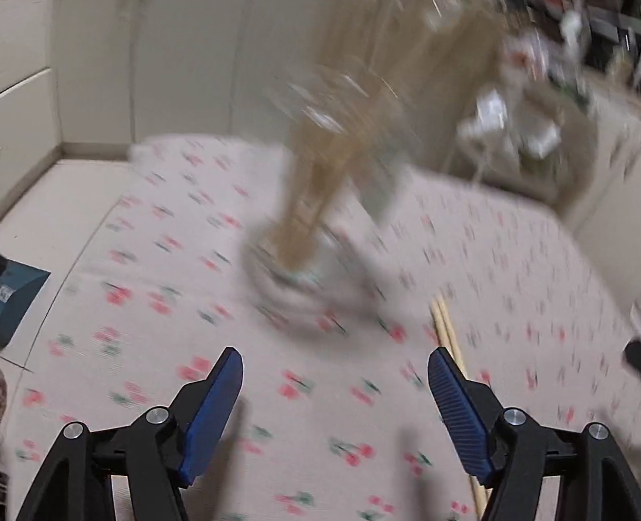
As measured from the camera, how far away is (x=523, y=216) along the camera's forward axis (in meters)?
0.353

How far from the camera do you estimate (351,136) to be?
0.455 ft

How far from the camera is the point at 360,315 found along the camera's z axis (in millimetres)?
191

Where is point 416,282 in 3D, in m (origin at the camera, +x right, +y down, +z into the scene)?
(0.070, 0.016, 0.225)

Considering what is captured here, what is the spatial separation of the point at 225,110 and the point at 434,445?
1082mm

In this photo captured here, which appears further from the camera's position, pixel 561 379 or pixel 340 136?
pixel 561 379

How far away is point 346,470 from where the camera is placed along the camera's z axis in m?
0.122

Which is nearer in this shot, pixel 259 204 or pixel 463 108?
pixel 259 204

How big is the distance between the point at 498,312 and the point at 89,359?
278 mm

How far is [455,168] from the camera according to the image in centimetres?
100.6

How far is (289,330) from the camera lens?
17.2 cm

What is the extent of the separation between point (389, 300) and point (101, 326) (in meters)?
0.179

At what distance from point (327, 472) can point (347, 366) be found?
5.9cm

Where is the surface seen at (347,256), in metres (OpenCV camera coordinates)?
(0.019, -0.003, 0.227)

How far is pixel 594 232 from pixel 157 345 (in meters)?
1.110

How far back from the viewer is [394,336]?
0.186m

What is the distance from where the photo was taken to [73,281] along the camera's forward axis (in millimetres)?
152

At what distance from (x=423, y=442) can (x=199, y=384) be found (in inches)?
4.66

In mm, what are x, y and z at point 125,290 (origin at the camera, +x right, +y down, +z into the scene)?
(-114, 17, 159)

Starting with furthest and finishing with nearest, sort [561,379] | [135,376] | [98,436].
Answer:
1. [561,379]
2. [135,376]
3. [98,436]

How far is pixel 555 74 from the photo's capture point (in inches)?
23.93

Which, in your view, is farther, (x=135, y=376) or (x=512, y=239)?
(x=512, y=239)

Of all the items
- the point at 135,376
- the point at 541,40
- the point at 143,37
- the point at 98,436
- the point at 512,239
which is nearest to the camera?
the point at 98,436
